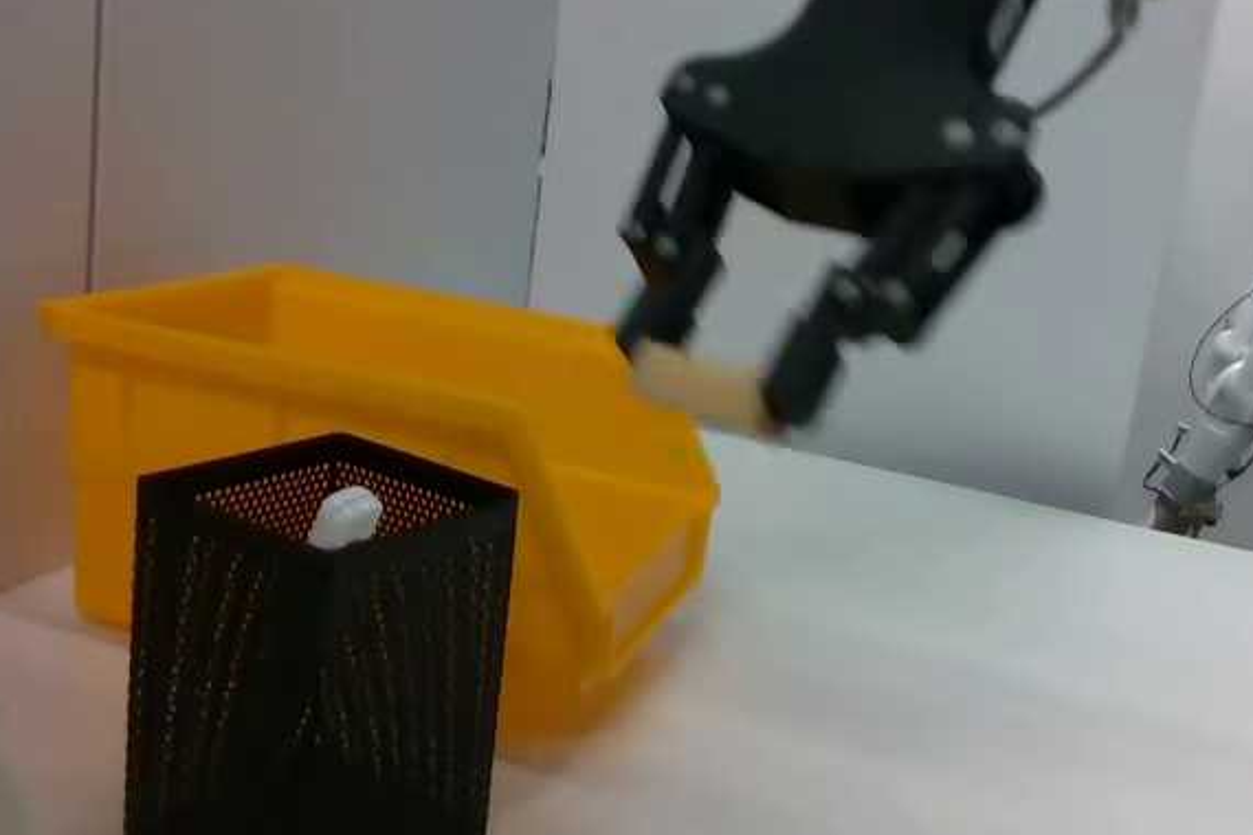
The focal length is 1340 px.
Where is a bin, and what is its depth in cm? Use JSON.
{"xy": [234, 363], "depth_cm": 44.6}
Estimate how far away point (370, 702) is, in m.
0.33
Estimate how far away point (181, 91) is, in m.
0.56
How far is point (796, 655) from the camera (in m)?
0.55
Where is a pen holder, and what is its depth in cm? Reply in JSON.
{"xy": [317, 688], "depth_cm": 31.9}
